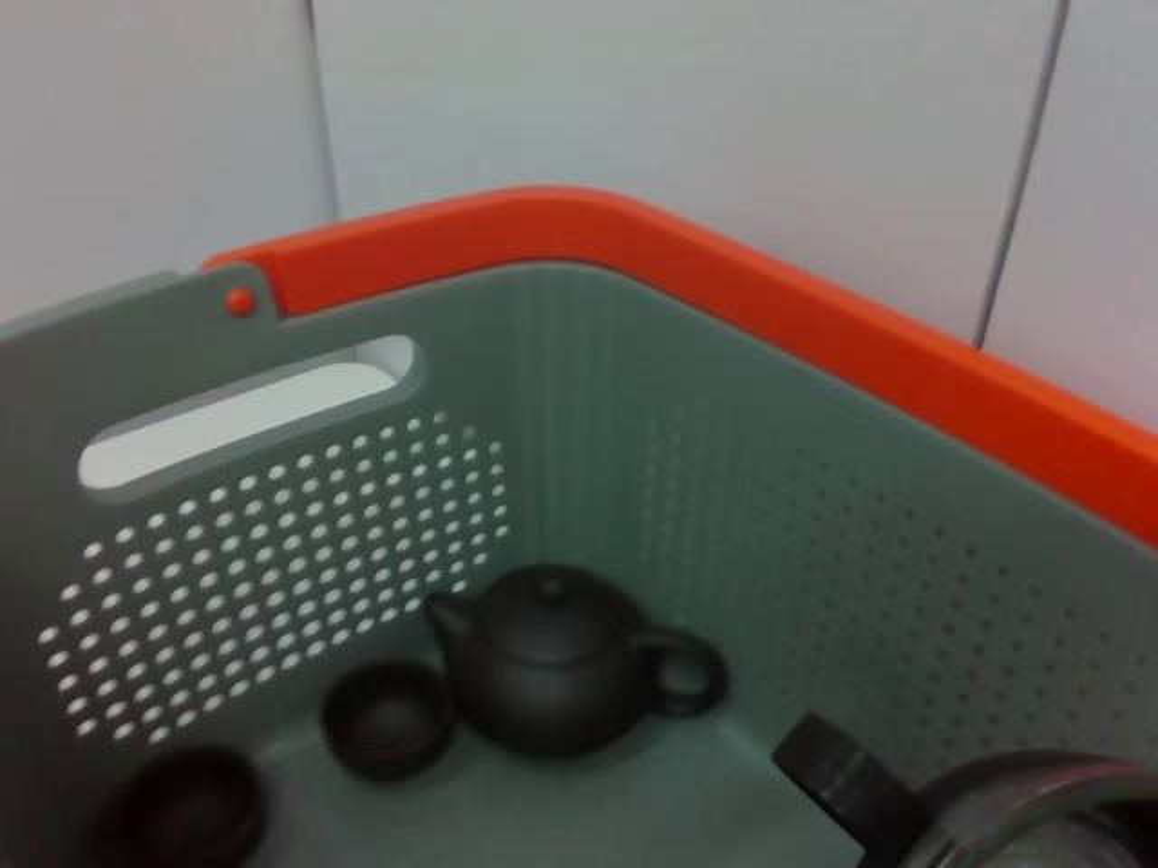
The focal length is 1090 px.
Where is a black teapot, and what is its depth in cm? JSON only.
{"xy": [552, 679], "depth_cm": 39.9}
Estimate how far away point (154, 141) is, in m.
0.538
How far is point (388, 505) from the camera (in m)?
0.401
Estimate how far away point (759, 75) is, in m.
0.351
